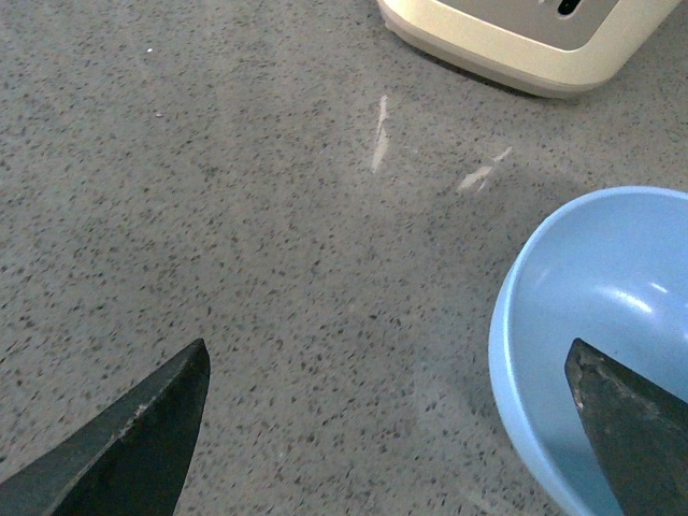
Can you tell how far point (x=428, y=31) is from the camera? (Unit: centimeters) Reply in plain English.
The estimated depth of point (x=428, y=31) from the camera is 22.9 cm.
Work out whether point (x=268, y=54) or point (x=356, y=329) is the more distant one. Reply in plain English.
Ranking point (x=268, y=54) and point (x=356, y=329) by depth, the farther comes out as point (x=268, y=54).
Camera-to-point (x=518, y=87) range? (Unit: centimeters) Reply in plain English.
Along the camera's viewing axis, point (x=518, y=87) is 24.1 cm out.
